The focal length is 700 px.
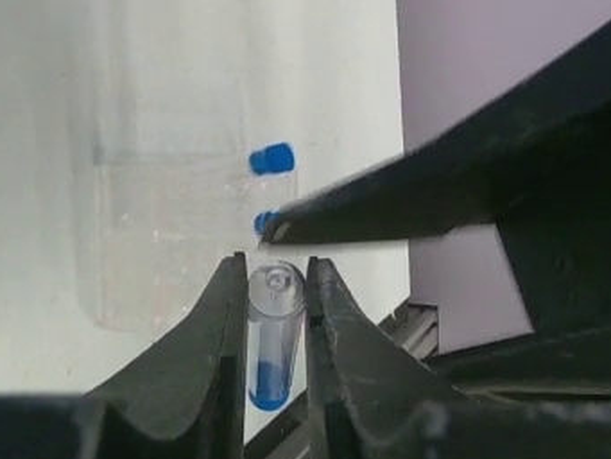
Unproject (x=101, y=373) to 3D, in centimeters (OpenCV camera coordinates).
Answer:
(-9.5, 6.6, 32.4)

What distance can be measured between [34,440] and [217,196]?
376 millimetres

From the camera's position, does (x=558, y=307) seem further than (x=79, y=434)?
Yes

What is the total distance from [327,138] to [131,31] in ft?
0.756

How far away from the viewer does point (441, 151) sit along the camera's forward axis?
162 mm

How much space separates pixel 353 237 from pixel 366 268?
0.439 meters

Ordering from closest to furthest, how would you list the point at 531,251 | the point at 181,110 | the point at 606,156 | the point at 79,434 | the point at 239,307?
the point at 79,434, the point at 239,307, the point at 606,156, the point at 531,251, the point at 181,110

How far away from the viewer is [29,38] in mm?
278

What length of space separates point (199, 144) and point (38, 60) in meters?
0.119

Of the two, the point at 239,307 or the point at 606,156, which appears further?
the point at 606,156

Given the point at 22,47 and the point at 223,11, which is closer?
the point at 22,47

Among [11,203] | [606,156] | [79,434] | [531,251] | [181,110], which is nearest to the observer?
[79,434]

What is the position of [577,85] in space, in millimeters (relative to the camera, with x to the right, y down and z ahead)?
(60, -32, 154)

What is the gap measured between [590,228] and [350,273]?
1.345ft

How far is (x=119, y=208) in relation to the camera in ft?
1.086

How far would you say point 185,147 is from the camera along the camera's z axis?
37.7 centimetres

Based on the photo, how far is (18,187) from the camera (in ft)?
0.907

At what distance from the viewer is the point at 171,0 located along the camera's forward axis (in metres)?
0.361

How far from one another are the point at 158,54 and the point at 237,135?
0.274 ft

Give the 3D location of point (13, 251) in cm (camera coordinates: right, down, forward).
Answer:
(-11.7, 0.9, 27.6)

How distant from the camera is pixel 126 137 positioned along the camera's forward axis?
33.3 centimetres

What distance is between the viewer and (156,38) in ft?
1.154

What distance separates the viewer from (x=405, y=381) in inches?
3.28
